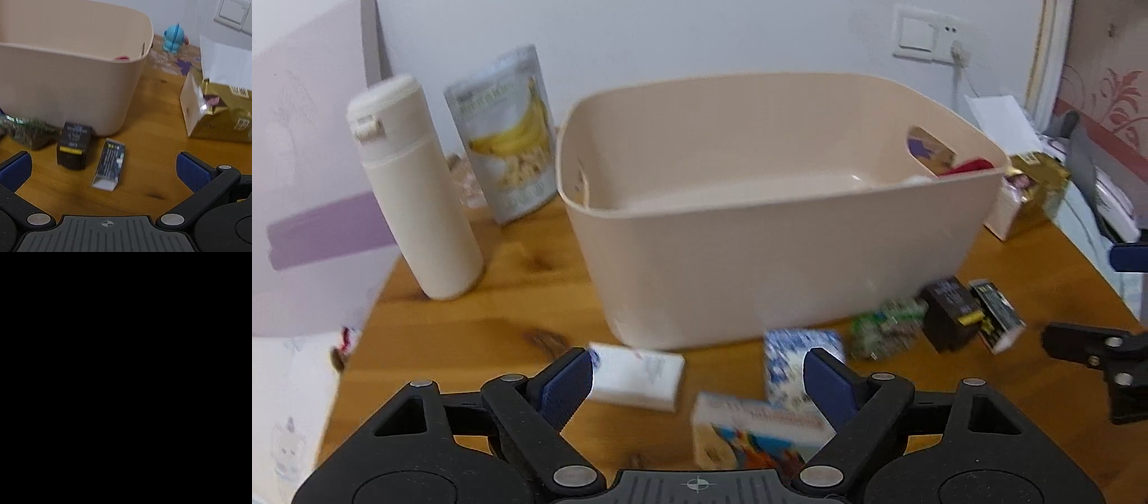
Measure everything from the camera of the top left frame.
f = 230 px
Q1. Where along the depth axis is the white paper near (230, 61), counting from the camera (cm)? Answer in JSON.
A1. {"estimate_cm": 32.6}

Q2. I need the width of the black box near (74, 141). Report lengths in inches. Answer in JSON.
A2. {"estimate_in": 1.3}

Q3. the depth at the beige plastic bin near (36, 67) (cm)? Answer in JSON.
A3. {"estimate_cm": 21.4}

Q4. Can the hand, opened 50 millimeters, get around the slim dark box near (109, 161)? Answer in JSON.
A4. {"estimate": true}

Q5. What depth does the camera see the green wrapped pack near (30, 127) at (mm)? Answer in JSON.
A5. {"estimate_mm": 229}

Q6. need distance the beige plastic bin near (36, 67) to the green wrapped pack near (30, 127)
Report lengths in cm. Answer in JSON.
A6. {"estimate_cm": 6.4}

